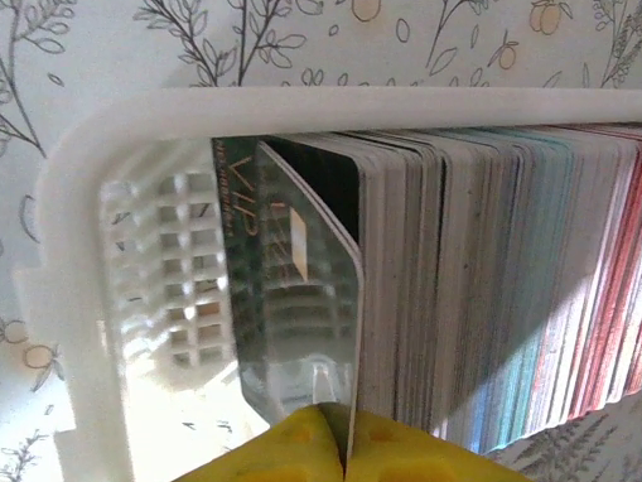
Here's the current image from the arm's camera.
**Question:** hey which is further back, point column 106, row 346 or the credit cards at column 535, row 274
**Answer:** point column 106, row 346

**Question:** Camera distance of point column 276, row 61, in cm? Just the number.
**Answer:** 12.7

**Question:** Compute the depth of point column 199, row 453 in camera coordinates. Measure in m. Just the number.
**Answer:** 0.160

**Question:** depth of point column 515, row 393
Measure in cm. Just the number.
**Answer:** 12.1

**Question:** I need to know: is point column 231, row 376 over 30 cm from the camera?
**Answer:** no

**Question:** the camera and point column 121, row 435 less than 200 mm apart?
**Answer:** yes

